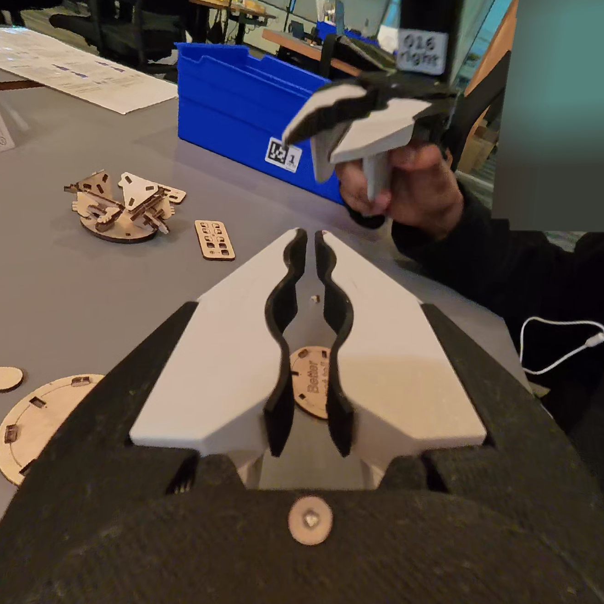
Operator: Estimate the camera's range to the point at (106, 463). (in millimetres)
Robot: 65 mm
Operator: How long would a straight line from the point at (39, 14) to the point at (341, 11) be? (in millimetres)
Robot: 2622 mm
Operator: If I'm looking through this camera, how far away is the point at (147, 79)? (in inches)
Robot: 23.1 in
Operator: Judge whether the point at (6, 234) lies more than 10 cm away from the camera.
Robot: yes
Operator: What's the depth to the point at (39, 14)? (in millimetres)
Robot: 2804 mm
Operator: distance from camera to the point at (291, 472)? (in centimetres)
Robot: 18.5 cm
